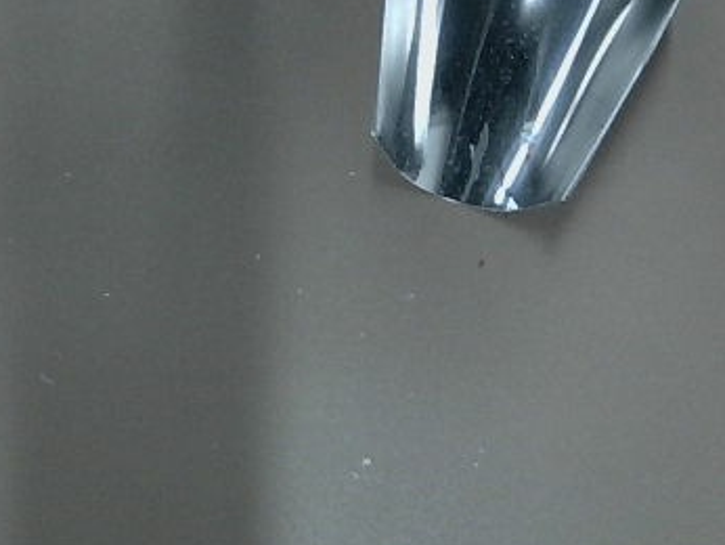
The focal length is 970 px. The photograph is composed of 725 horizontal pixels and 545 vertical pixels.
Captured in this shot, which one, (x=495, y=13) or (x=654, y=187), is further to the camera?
(x=654, y=187)

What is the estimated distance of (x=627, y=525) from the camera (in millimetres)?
345

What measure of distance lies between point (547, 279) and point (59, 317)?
6.72 inches

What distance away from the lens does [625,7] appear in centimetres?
30.0

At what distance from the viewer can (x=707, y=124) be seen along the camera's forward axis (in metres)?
0.333

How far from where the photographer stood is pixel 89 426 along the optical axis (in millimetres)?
348

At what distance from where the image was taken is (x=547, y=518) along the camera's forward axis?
0.346 meters

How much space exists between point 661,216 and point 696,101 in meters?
0.043

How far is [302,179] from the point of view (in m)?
0.339

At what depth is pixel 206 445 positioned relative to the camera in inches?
13.66

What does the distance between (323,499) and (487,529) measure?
2.30 inches

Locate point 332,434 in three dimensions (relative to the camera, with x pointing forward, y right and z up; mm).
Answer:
(346, -10, -57)

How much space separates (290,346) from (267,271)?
0.028 m

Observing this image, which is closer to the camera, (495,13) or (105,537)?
(495,13)

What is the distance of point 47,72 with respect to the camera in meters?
0.338

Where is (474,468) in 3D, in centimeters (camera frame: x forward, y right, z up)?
(34.5, 4.0, -6.9)

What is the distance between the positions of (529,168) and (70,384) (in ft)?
0.574

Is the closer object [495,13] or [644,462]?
[495,13]

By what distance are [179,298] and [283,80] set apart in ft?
0.277

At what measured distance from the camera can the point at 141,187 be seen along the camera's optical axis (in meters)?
0.340

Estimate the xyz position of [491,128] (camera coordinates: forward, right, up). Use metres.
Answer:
(0.316, 0.043, 0.047)
